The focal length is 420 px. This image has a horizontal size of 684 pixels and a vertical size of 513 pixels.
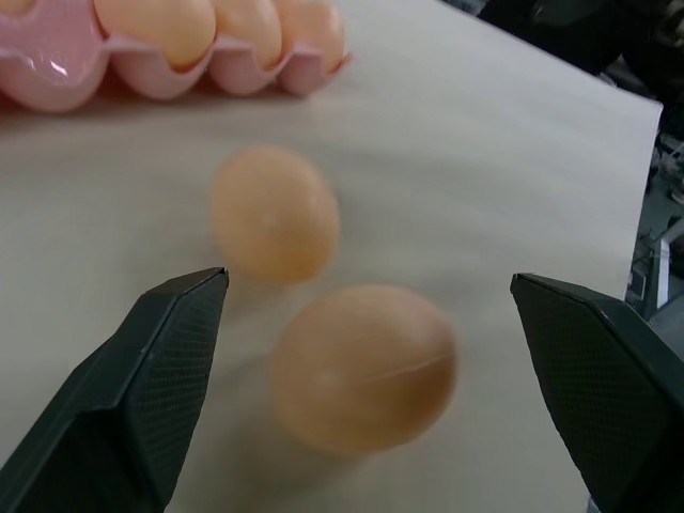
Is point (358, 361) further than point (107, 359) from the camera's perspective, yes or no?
Yes

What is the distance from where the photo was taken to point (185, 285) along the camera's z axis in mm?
81

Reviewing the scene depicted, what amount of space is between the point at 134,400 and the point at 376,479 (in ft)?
0.202

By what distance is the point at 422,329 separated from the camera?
10.2 cm

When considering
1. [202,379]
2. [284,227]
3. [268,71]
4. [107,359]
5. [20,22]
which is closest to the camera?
[107,359]

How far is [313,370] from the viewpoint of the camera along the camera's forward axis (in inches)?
3.85

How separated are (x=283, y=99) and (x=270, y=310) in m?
0.155

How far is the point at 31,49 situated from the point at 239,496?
0.171 metres

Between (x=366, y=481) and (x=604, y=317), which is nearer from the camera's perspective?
(x=604, y=317)

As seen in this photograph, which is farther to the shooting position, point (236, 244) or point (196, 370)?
point (236, 244)

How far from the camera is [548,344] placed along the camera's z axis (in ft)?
0.280

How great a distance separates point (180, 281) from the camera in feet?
0.280

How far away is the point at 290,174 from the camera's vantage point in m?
0.133

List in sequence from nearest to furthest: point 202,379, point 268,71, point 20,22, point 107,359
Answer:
point 107,359 < point 202,379 < point 20,22 < point 268,71

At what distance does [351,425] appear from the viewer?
0.316ft

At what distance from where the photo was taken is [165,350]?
6.6 centimetres

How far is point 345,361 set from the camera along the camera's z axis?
96 mm

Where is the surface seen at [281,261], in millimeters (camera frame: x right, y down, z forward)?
(-18, 1, 131)

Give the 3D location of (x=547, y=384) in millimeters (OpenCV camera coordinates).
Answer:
(41, 25, 84)

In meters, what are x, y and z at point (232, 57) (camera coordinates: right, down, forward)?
(-0.052, -0.096, 0.200)

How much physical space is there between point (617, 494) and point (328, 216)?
0.100 meters

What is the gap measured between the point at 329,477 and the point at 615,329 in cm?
6.7

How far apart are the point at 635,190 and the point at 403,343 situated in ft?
0.945
